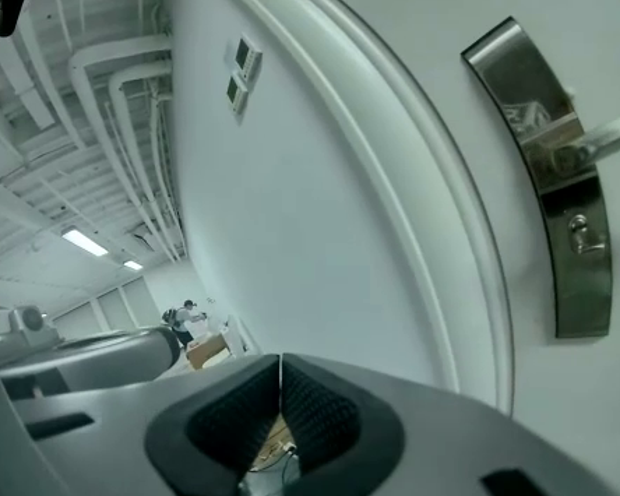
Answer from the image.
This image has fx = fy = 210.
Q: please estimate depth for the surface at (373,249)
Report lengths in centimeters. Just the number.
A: 36
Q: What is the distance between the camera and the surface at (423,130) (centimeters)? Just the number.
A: 22
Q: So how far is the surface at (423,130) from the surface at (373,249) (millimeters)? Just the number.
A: 199
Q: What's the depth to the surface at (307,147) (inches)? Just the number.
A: 15
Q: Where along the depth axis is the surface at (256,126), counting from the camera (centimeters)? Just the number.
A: 47
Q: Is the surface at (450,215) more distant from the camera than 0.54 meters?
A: no
